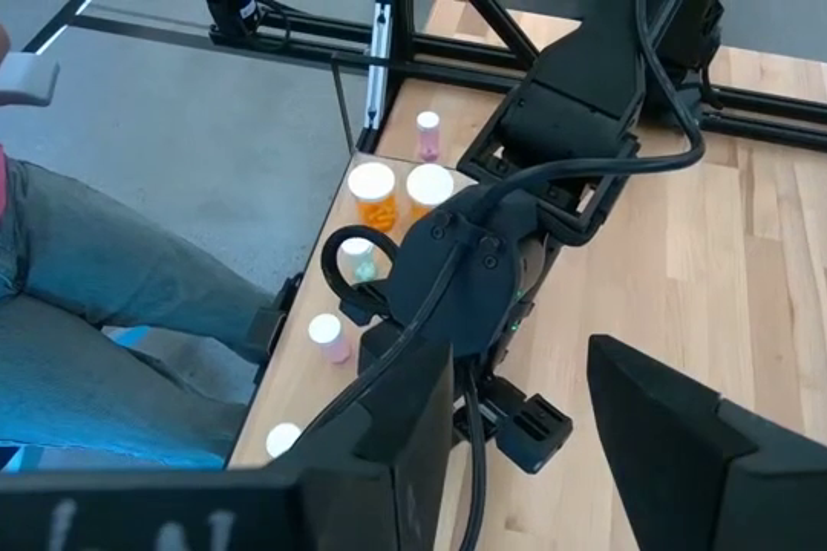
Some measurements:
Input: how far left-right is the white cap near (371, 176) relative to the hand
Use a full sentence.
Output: With respect to the gripper tips, the lateral displacement of the white cap near (371, 176) is 11.8 centimetres left.
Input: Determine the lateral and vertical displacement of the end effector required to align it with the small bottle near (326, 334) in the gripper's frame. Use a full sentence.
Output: To center the small bottle near (326, 334) on the tool axis, the gripper moves 13.9 centimetres left and 13.8 centimetres down.
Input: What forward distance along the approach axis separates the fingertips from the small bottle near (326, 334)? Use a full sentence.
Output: Only counting the approach direction, the small bottle near (326, 334) is forward of the fingertip plane by 27.3 centimetres.
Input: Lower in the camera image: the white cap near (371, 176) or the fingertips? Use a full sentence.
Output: The fingertips are lower in the camera image.
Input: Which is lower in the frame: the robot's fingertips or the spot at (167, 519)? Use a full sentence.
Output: The spot at (167, 519) is lower in the frame.
